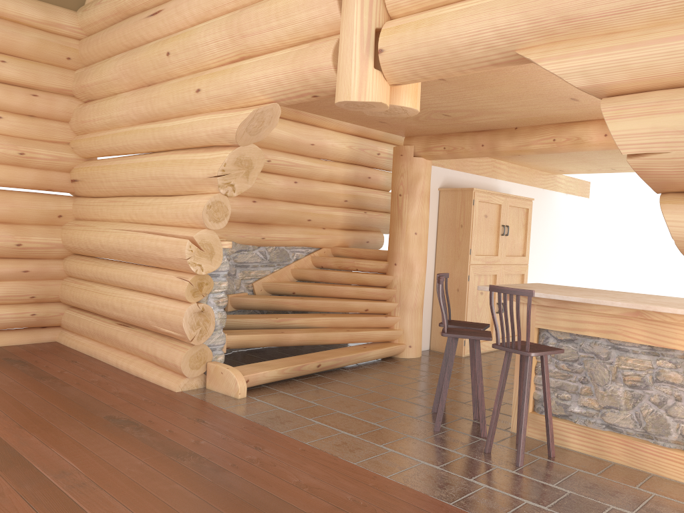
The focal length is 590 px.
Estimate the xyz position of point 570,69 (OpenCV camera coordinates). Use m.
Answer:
(1.24, -1.01, 3.21)

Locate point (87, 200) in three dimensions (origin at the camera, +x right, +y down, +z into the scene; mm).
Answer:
(-3334, -730, 7751)

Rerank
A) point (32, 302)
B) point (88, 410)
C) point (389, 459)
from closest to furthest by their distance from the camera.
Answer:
point (389, 459) < point (88, 410) < point (32, 302)

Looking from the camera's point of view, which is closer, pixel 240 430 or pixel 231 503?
pixel 231 503

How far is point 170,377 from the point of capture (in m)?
6.03

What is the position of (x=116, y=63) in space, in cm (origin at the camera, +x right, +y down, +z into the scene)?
(-263, -226, 691)

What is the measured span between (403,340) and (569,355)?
3.42 meters

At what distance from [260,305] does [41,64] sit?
4.16 m

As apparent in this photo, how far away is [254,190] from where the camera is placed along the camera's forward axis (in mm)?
7812

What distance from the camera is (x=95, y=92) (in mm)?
7486

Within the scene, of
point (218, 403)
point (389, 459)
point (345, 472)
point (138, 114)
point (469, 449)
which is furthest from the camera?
point (138, 114)

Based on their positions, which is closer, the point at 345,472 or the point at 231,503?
the point at 231,503

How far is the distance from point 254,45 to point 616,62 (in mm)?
3193

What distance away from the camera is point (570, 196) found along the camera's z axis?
12095 mm

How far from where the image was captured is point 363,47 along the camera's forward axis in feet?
13.7

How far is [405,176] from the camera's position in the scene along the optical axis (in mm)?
8123

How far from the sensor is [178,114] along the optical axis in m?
6.12

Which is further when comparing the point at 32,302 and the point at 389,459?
the point at 32,302

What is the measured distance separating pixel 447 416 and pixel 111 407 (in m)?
3.05

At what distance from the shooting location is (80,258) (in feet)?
25.4

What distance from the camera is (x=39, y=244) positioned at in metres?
7.64

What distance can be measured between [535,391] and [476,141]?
3.43 metres

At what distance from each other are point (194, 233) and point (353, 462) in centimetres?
279
